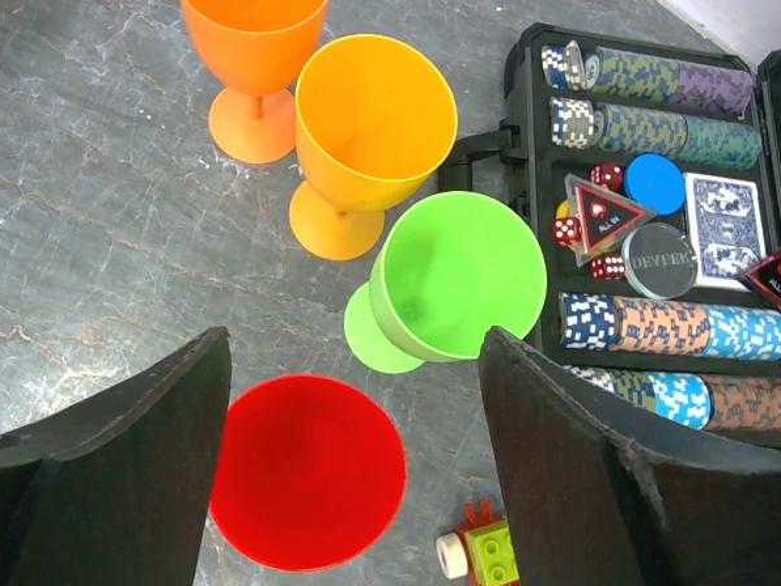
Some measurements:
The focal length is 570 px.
Which side of the green cup at pixel (458,284) is its far side from the gripper, right or left, as the camera sees it? Answer: Right.
Which is safer from a crop that removes the bottom part of the photo, the green cup at pixel (458,284) or the red cup at pixel (312,461)? Answer: The green cup.
Sweeping a ruler's edge top-to-bottom across the picture, which object does it meet first, the red cup at pixel (312,461) or the green cup at pixel (458,284)? Answer: The green cup.
If a cloth is pulled across the picture starting from the right edge, which gets covered first: the red cup at pixel (312,461) or the green cup at pixel (458,284)? Answer: The green cup.
